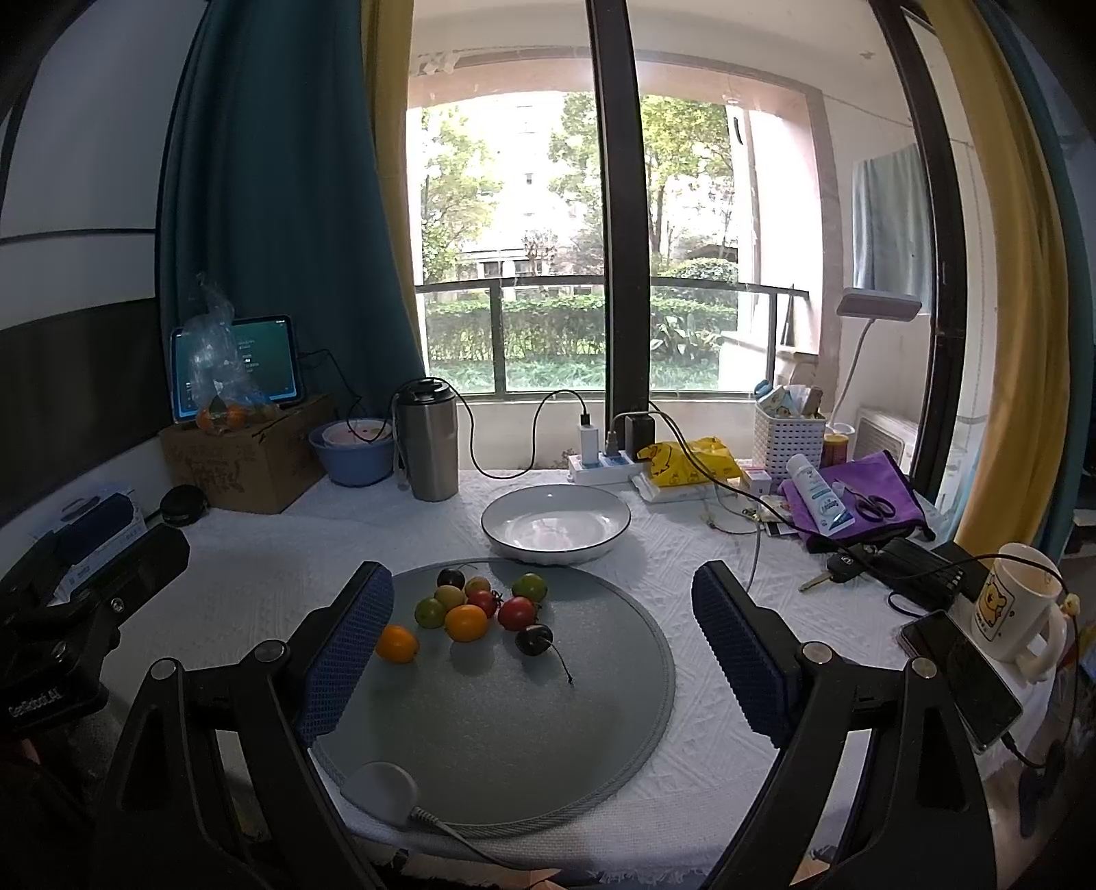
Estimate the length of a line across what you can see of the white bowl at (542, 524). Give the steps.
Physical size ≈ 17.4 cm
Opposite edges: (481, 524), (628, 524)
Size in pixels = 628 - 481 = 147 px
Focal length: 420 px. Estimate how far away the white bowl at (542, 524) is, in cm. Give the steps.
Distance from the camera = focal length × physical size / size in pixels = 420 × 17.4 / 147 = 49.7 cm
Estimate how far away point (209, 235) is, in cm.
55.6
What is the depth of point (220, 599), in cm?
35.3
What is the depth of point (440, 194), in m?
1.915
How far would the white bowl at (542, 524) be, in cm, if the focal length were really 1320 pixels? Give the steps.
Distance from the camera = focal length × physical size / size in pixels = 1320 × 17.4 / 147 = 156.2 cm
